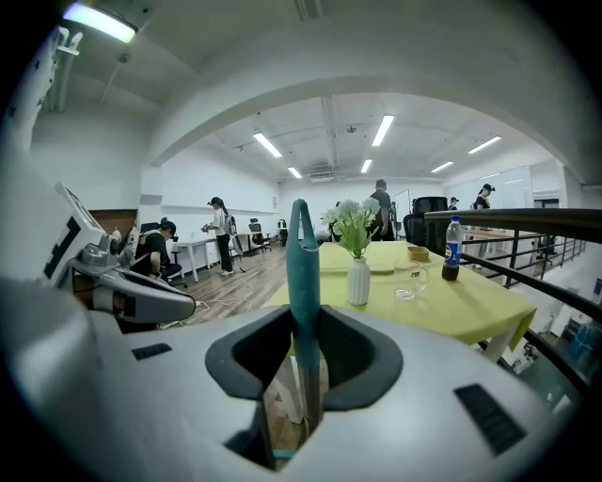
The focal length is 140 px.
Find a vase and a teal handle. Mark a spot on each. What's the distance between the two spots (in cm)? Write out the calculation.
Vase: at (358, 275), depth ≈ 34.1 cm
Teal handle: at (302, 253), depth ≈ 8.3 cm
Offset across the image ≈ 16.4 cm
Depth offset = 34.1 − 8.3 = 25.8 cm
Total distance = √(offset across the image² + depth offset²) = √(16.4² + 25.8²) = 30.6 cm
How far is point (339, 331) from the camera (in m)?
0.074
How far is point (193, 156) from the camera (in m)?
2.465
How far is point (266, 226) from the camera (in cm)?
553.4
